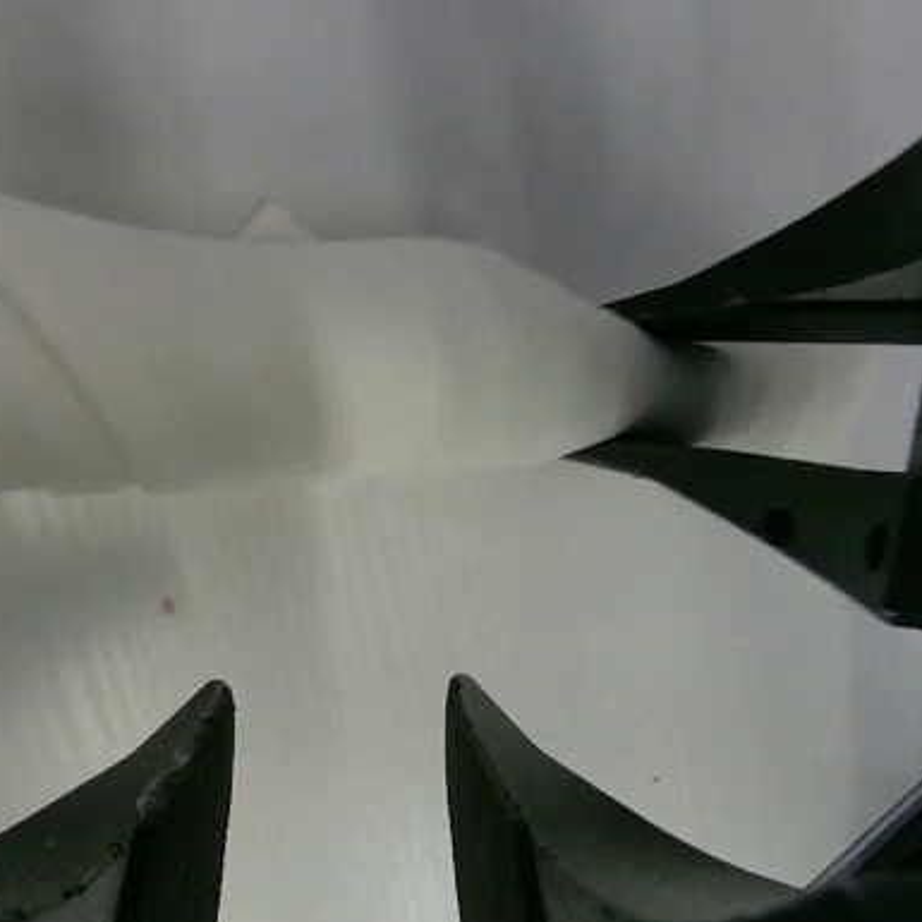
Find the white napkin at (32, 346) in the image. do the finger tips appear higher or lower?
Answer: The finger tips are lower in the image.
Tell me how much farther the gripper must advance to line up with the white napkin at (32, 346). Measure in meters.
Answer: 0.038 meters ahead.
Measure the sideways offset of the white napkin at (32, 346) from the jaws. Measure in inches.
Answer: Looks like 1.8 inches to the left.
